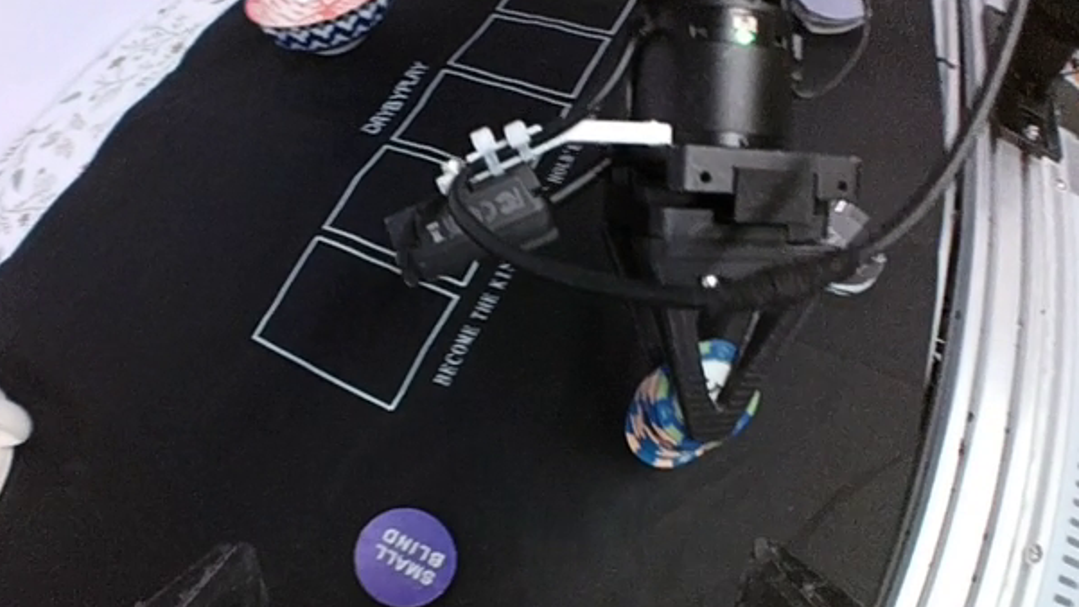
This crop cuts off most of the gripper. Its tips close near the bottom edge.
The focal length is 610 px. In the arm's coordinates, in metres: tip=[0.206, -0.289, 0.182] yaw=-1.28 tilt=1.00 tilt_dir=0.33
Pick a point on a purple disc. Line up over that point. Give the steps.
Purple disc: pixel (406, 552)
Spot straight below the gripper: (528, 602)
Gap right in the image ≈ -0.055 m
Gap up in the image ≈ 0.023 m
Image right, in the arm's axes = (cos(yaw), sin(yaw)) = (cos(-1.28), sin(-1.28)) = (0.287, -0.958)
Image up, in the arm's axes = (-sin(yaw), cos(yaw)) = (0.958, 0.287)
Move = gap right × image right + gap up × image up = -0.055 × (0.287, -0.958) + 0.023 × (0.958, 0.287) = (0.006, 0.059) m
Target = tip + move = (0.206, -0.289) + (0.006, 0.059) = (0.212, -0.230) m
Distance to move = √(0.006² + 0.059²) = 0.059 m
Lined up before the move (within 0.02 m)? 0.059 ≥ 0.02, so no
